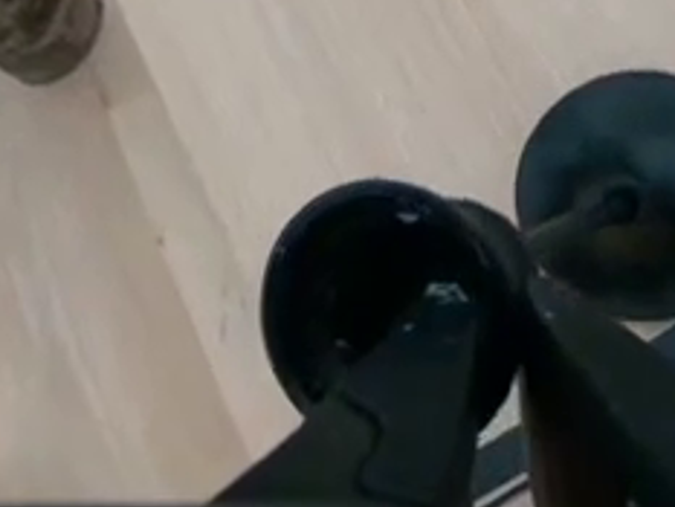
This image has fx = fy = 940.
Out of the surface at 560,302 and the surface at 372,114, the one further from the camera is the surface at 372,114.
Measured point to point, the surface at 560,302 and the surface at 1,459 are 49.1 centimetres apart.
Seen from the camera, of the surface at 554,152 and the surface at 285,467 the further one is the surface at 554,152.
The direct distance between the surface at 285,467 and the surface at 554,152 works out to 21.6 centimetres.
